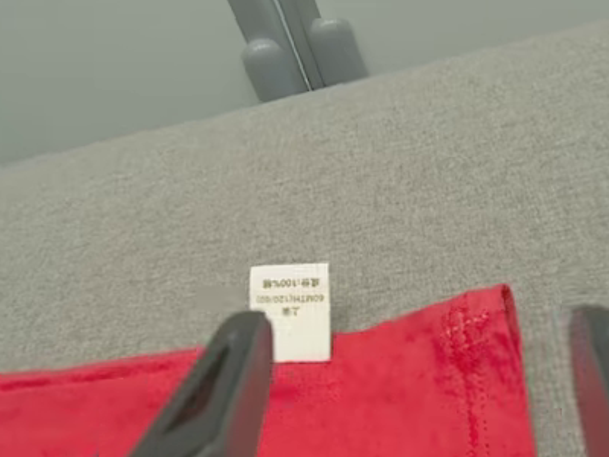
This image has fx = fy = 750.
- Which is closer to where the photo was taken from, the point at (515, 148) or the point at (337, 111)?
- the point at (515, 148)
- Which is the more faraway one, the point at (227, 236) or the point at (489, 345)?
- the point at (227, 236)
- Taking the point at (414, 197) as the closer one, how much farther is the point at (239, 12)?
- 0.364 metres
- From the camera, how far is the point at (58, 67)?
- 0.677 metres
- Taking depth into account, what's the distance between the point at (414, 197) and the point at (239, 12)?
- 0.412 metres
